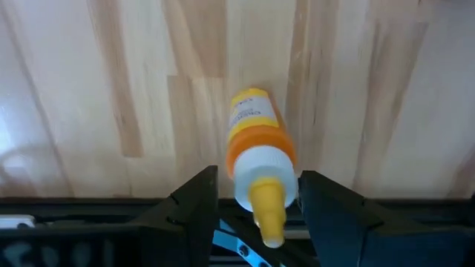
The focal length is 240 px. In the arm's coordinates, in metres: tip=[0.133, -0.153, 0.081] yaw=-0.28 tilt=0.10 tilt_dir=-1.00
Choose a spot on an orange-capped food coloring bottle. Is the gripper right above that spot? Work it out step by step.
Orange-capped food coloring bottle: at (261, 159)
Going straight down, the gripper lands at: (261, 177)
Offset right in the image: about -0.001 m
Offset up in the image: about 0.012 m
Image right, in the arm's axes = (cos(yaw), sin(yaw)) = (cos(-0.28), sin(-0.28)) = (0.961, -0.276)
Image up, in the arm's axes = (-sin(yaw), cos(yaw)) = (0.276, 0.961)
Move = offset right * image right + offset up * image up = -0.001 * (0.961, -0.276) + 0.012 * (0.276, 0.961) = (0.002, 0.012) m
Goal = tip + move = (0.133, -0.153) + (0.002, 0.012) = (0.135, -0.141) m
Length of the move = sqrt(0.002^2 + 0.012^2) = 0.012 m
Lined up (within 0.02 m)? 0.012 < 0.02, so yes
